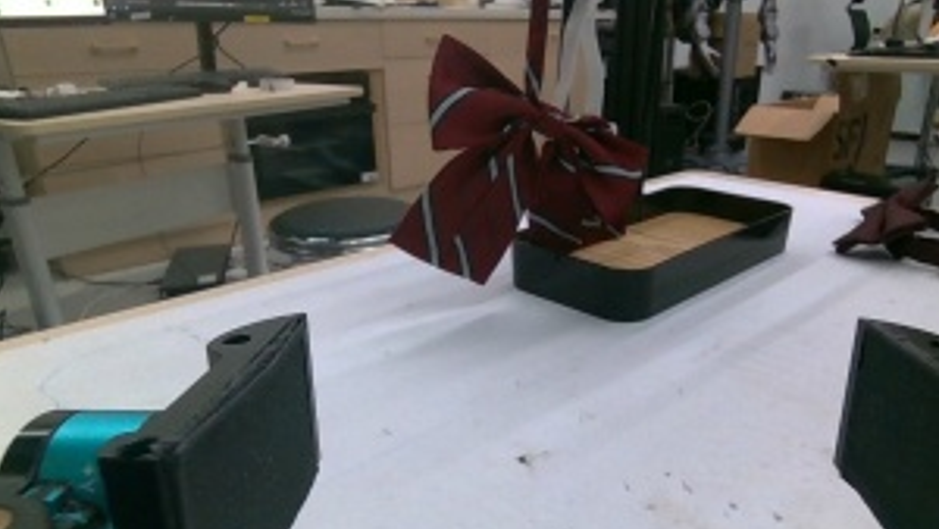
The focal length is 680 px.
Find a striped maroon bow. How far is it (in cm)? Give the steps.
Location: (568, 183)
Opposite edges: (463, 272), (546, 107)
Apparent span = sqrt((546 - 463)^2 + (272 - 107)^2) = 185 px
Real span: about 9.6 cm
Distance from the camera = focal length * real span / apparent span = 680 * 9.6 / 185 = 35.3 cm
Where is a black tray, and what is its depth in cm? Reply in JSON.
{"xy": [618, 295], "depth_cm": 36.1}
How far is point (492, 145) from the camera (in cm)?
34.2
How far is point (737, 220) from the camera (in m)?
0.51
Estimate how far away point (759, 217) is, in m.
0.50
